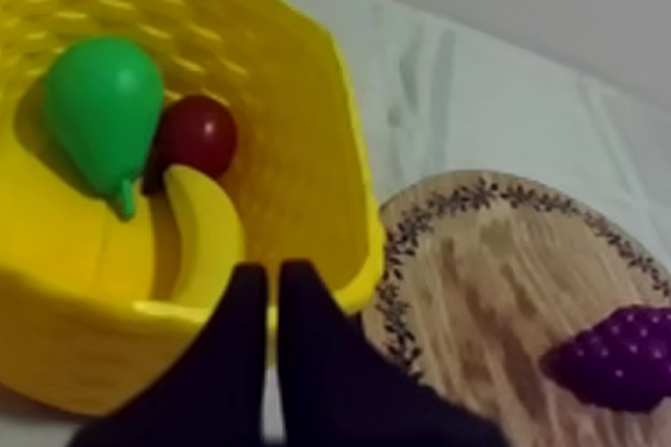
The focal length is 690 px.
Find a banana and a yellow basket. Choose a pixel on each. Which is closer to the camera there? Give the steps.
Banana: at (201, 204), depth ≈ 33.4 cm
Yellow basket: at (48, 277), depth ≈ 18.6 cm
Comparison: 18.6 < 33.4
Closer to the camera: yellow basket
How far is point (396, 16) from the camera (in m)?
0.63
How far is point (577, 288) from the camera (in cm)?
40.5
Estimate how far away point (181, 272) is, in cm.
32.1
